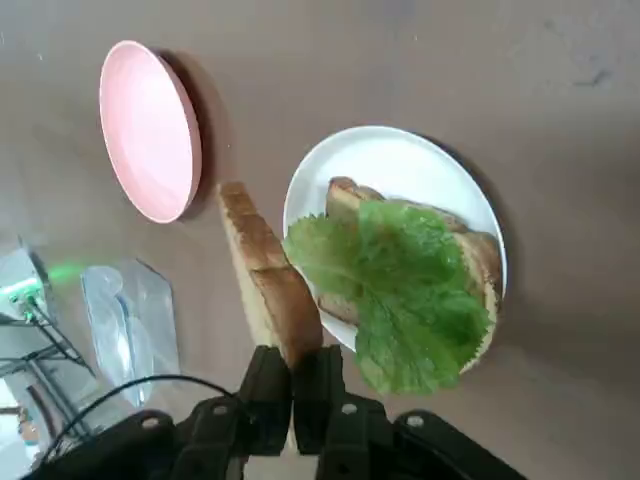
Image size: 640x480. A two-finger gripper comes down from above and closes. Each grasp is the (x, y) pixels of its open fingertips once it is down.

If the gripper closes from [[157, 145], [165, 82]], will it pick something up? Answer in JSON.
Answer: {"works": false, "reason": "too_narrow"}

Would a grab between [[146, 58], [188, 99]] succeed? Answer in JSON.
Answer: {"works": false, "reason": "too_narrow"}

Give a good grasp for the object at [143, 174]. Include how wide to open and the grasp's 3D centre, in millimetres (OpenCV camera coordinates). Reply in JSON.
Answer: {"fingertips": [[161, 111], [169, 37]], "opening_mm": 80, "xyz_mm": [-170, -180, 412]}

